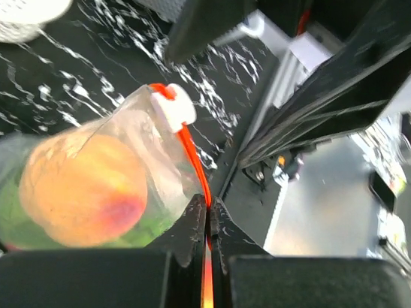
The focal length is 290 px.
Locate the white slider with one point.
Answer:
[171, 108]

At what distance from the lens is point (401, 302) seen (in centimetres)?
3.1

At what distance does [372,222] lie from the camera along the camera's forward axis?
0.803m

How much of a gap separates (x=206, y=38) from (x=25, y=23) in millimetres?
256

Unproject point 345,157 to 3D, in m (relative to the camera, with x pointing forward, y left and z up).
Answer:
(0.807, -0.392, -0.012)

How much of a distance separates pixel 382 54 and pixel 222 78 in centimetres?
51.8

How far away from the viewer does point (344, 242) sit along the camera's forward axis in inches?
27.69

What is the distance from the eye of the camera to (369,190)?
837 mm

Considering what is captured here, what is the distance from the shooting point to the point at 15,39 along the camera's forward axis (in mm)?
389

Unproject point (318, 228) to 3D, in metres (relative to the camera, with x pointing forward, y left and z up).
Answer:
(0.662, -0.260, -0.171)

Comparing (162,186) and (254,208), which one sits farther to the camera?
(254,208)

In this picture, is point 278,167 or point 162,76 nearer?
point 162,76

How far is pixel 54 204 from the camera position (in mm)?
168

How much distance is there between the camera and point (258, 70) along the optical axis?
695mm

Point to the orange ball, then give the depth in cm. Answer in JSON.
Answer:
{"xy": [85, 189], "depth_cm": 16.0}

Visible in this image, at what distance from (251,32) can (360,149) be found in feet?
1.802

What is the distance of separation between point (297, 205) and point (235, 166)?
0.184 m

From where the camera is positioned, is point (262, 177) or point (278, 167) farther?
point (278, 167)

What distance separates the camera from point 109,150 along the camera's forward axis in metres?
0.158
